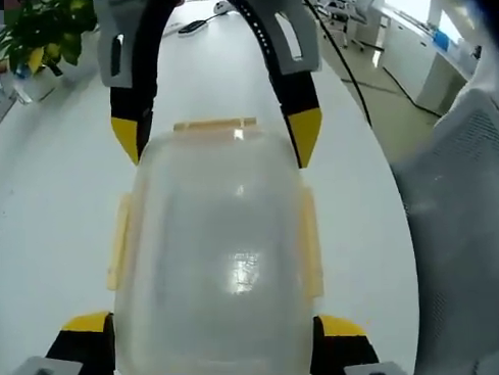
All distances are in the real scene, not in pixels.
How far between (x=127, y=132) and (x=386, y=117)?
6.593 feet

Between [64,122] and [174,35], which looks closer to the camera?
[64,122]

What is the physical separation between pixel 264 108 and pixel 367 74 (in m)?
2.461

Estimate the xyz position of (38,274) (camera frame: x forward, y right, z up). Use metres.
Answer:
(0.151, -0.254, -0.097)

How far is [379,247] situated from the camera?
0.181 m

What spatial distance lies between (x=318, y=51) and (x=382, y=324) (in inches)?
8.56

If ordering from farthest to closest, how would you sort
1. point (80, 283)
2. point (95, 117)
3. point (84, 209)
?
1. point (95, 117)
2. point (84, 209)
3. point (80, 283)

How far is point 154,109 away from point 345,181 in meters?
0.271

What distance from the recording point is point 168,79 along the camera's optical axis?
33.0 cm

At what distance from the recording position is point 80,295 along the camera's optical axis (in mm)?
147

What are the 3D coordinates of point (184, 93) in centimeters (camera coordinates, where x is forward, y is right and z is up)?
(30.0, -9.4, 14.7)

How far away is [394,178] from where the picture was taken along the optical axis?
22.8 cm

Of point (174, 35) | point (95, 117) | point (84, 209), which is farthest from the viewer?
point (174, 35)

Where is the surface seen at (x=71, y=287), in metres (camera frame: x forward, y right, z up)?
(0.150, -0.184, -0.100)

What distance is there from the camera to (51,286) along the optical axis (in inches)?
5.77

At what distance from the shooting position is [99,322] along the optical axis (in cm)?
6.7

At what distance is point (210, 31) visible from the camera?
472 mm

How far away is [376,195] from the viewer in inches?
8.33

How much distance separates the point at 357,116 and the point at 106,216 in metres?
0.353

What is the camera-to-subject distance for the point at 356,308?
15.3 centimetres

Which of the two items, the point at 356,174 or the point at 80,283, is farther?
the point at 356,174

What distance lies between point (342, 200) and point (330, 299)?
0.323 ft

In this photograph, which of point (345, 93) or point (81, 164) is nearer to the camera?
point (81, 164)
